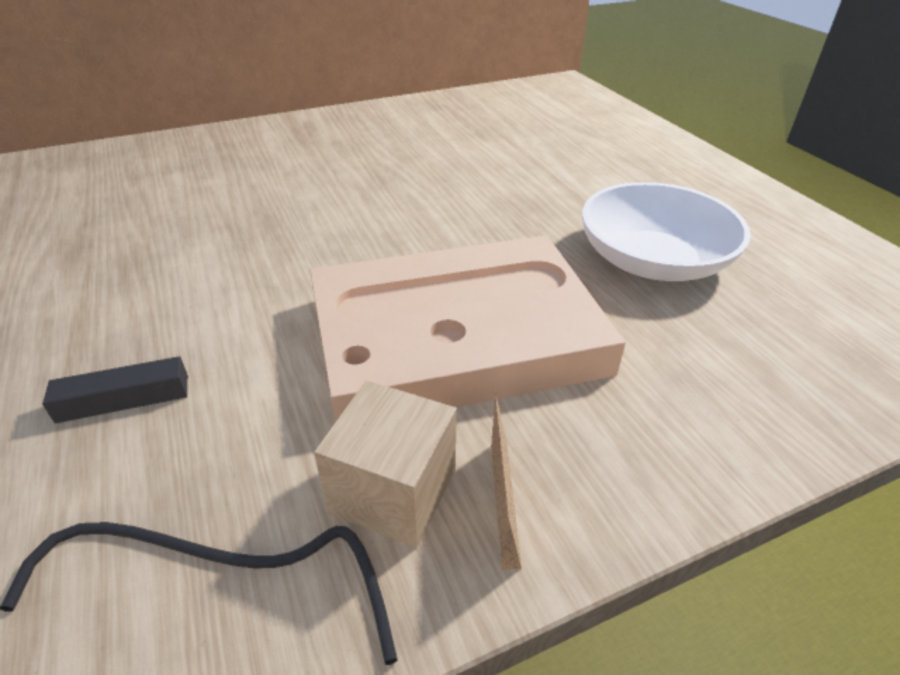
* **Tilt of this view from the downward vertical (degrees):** 49°
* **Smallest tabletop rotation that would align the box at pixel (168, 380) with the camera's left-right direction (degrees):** 17°
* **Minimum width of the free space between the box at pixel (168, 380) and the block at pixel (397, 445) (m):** 0.136m
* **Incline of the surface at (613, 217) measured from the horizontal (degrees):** 42°
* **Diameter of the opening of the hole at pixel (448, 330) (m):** 0.025m
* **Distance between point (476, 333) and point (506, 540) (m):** 0.156m
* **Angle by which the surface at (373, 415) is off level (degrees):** 0°
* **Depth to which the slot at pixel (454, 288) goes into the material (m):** 0.007m
